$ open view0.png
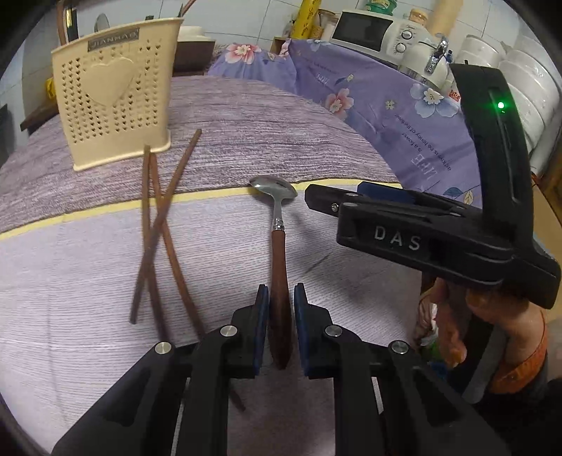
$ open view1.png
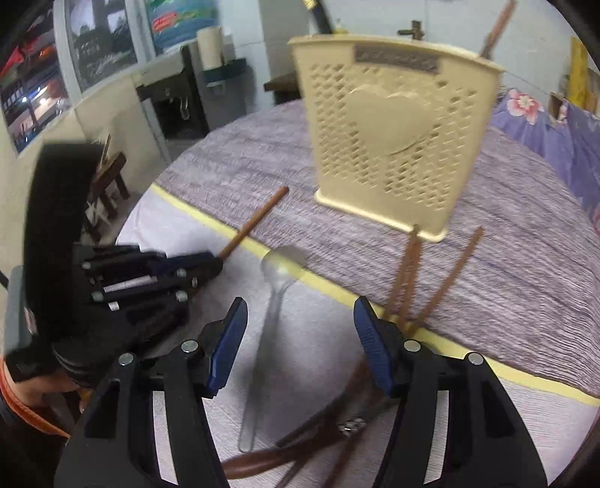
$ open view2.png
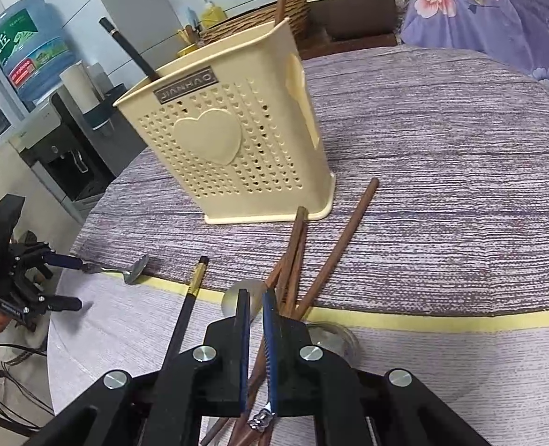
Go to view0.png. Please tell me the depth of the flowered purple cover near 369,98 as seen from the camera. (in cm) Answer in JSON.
{"result_cm": 58.6}
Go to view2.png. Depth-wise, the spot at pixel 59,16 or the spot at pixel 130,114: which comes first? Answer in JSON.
{"result": "spot at pixel 130,114"}
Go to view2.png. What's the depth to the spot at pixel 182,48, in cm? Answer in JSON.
{"result_cm": 102.2}
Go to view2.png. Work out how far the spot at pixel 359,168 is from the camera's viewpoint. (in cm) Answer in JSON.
{"result_cm": 26.8}
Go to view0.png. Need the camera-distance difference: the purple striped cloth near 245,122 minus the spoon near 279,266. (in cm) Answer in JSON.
{"result_cm": 14.7}
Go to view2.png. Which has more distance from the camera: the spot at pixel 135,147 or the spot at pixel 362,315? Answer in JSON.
{"result": "spot at pixel 135,147"}
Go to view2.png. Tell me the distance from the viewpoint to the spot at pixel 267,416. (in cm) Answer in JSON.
{"result_cm": 13.5}
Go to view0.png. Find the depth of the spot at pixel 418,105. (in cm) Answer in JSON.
{"result_cm": 46.5}
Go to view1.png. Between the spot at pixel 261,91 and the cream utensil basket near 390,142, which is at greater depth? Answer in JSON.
{"result": "spot at pixel 261,91"}
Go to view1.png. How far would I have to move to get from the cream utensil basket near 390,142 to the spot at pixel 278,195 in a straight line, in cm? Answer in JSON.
{"result_cm": 13.4}
